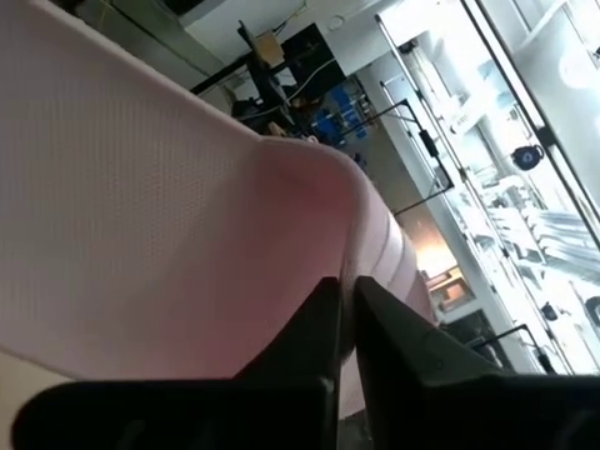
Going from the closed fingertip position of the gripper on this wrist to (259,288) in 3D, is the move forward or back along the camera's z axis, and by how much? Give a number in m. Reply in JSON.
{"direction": "forward", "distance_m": 0.046}

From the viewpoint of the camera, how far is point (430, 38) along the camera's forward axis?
186.11 inches

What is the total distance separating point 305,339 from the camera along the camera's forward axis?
0.234 ft

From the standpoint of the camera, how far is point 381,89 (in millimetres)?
4765

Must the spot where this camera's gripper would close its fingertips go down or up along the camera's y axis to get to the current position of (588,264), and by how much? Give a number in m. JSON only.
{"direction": "down", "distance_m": 0.358}

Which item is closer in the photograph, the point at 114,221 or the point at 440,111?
the point at 114,221

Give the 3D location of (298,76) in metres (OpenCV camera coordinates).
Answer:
(-0.014, -1.299, 3.567)

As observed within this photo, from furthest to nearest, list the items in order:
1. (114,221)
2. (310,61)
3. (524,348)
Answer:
(524,348), (310,61), (114,221)

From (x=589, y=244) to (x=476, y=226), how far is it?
1159 mm

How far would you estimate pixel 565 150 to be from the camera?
3536mm

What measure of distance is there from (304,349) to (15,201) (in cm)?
11.8

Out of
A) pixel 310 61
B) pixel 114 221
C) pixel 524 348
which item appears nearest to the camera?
pixel 114 221

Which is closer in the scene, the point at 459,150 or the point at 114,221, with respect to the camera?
the point at 114,221

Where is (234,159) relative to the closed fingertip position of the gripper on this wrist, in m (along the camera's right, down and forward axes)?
(-0.037, -0.042, 0.037)

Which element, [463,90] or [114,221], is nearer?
[114,221]

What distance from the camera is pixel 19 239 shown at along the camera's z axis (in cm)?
13.8

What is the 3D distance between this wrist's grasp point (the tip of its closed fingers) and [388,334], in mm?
36

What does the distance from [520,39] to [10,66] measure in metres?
4.423

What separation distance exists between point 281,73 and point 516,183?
2805mm

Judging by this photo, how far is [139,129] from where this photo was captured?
136 millimetres

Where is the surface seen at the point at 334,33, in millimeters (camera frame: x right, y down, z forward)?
(402, -2228, 4698)

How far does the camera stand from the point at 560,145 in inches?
135.80

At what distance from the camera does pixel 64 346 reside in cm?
14.9

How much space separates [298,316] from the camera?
0.082 m

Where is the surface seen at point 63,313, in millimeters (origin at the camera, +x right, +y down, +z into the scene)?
(-85, 32, 148)

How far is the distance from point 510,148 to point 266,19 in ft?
10.009

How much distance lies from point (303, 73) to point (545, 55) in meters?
2.123
